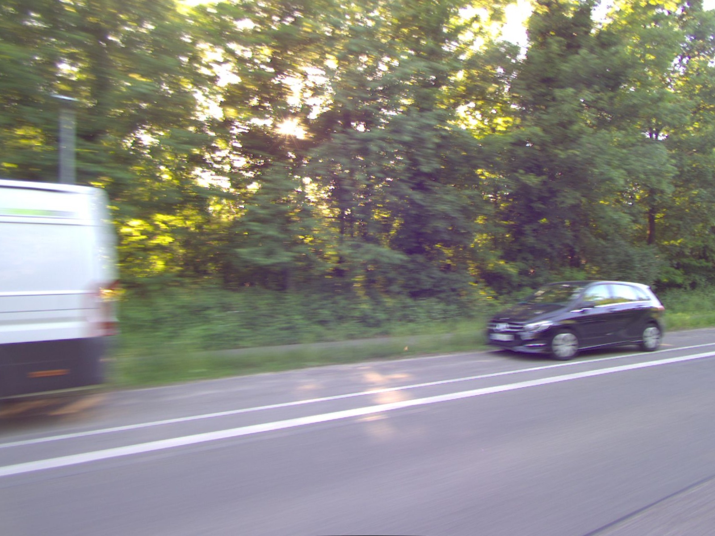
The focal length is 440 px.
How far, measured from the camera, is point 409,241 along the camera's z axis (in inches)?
624

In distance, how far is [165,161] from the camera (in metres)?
11.3

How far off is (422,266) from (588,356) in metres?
8.07

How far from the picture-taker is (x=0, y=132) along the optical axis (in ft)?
35.2

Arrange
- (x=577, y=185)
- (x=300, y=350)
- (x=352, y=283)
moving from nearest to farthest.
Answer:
1. (x=300, y=350)
2. (x=352, y=283)
3. (x=577, y=185)

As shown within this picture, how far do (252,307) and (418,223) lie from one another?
21.7ft

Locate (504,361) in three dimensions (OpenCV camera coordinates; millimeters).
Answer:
(2750, 1674, 8084)

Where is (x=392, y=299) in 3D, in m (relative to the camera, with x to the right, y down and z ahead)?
(1.15, 1.01, 14.53)

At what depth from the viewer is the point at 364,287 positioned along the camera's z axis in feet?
49.7

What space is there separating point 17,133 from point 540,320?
12.3 meters

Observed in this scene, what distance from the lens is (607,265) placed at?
68.0 feet

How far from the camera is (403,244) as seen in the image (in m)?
15.9

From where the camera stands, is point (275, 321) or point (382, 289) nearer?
point (275, 321)

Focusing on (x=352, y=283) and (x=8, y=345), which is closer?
(x=8, y=345)

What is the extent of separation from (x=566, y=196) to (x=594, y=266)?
647cm

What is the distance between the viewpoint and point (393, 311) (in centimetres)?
1427

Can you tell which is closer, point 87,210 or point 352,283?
point 87,210

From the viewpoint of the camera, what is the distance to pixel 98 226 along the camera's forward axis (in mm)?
4904

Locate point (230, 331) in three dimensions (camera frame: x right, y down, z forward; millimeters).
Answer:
(-3170, 1521, 11129)

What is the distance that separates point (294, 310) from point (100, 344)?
7.99 metres

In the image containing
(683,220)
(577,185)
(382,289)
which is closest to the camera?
(382,289)

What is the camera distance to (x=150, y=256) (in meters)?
12.0

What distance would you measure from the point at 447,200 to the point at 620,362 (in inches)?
300
